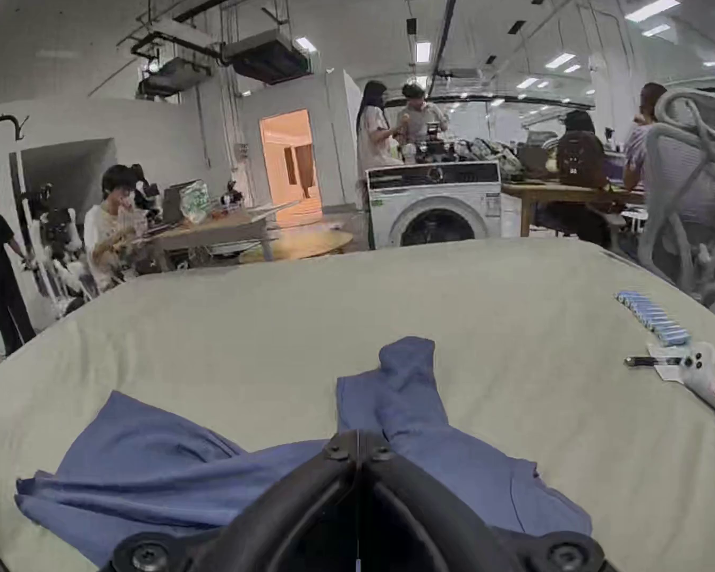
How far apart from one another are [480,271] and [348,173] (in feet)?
18.54

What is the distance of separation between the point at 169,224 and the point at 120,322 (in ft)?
2.65

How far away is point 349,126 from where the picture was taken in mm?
5531

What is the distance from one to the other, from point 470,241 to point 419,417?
0.84 m

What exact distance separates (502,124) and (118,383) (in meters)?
8.30

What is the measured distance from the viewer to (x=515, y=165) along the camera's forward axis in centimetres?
132.9

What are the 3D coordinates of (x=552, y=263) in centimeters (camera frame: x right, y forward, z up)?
(52.9, 71.5, 6.7)

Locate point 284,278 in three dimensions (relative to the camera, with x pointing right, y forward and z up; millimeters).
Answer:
(-217, 877, 22)

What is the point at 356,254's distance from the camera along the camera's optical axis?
3.391ft

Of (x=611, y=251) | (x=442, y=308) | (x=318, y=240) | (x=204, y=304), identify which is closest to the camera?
(x=442, y=308)

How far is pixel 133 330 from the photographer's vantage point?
24.85 inches

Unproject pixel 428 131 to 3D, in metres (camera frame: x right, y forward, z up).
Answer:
(0.598, 2.304, 1.306)

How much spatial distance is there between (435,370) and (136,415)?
433mm

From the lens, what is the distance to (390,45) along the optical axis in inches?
220.20

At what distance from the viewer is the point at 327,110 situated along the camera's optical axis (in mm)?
5450

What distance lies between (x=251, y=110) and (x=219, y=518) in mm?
7060

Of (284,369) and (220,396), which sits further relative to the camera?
(284,369)

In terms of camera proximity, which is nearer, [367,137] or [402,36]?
[367,137]

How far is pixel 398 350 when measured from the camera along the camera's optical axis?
0.42 meters

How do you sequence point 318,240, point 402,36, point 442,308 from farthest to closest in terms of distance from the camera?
point 402,36, point 318,240, point 442,308

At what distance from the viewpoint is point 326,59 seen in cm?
581.8

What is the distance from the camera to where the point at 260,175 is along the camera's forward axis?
19.694ft

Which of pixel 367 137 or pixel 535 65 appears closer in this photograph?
pixel 367 137
